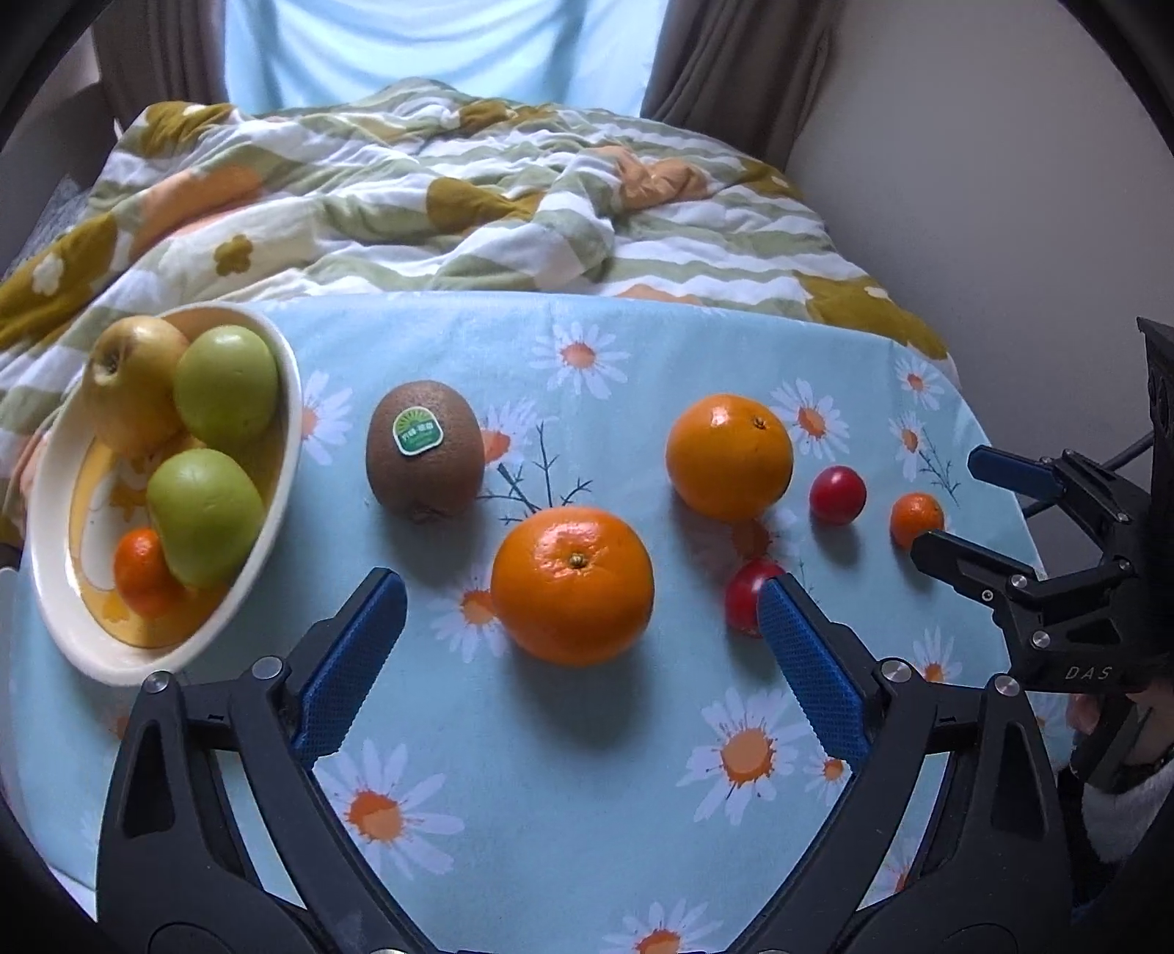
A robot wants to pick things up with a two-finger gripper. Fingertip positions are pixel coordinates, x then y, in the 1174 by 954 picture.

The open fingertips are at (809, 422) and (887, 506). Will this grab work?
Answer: No

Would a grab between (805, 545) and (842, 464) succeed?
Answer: Yes

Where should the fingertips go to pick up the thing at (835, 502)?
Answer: [[803, 462], [853, 542]]

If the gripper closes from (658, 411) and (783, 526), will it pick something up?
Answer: Yes

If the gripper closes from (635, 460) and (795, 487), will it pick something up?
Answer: Yes

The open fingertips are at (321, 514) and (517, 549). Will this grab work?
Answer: No

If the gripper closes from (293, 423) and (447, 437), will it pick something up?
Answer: No

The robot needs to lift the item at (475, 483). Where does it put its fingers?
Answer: [[348, 484], [505, 442]]

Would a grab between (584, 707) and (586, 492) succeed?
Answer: Yes

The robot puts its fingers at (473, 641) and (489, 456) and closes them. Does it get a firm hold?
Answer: No

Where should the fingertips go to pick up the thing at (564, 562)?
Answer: [[481, 534], [656, 651]]

